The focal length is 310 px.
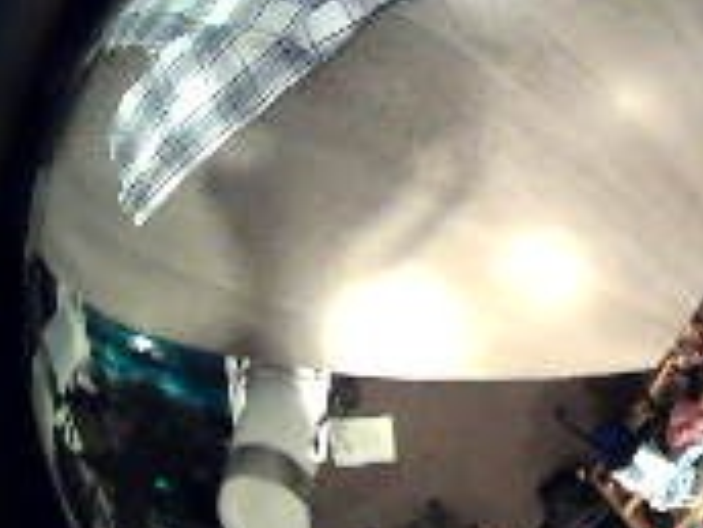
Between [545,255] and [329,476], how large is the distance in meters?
1.562

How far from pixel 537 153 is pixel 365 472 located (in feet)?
5.235

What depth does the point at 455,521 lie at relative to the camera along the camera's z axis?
157.5 centimetres

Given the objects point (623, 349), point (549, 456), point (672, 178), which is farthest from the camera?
point (549, 456)

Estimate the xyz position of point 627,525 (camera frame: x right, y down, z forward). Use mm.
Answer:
(1477, 1854, 1050)

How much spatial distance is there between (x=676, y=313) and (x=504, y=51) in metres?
0.454

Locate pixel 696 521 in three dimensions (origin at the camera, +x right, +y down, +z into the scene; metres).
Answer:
(1.568, 1.546, 0.574)

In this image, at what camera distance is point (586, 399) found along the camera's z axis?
124.6cm

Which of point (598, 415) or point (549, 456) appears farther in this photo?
point (549, 456)

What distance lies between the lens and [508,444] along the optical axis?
4.409 feet

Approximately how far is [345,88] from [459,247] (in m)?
0.169

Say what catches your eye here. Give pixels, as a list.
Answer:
- shirt [263,22]

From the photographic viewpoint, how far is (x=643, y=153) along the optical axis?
0.224 metres

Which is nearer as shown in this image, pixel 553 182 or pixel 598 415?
pixel 553 182

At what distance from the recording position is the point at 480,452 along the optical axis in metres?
1.364

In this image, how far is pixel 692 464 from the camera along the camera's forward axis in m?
0.549

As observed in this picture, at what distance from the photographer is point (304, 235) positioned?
0.960 feet

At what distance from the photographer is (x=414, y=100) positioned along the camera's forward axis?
0.250 meters
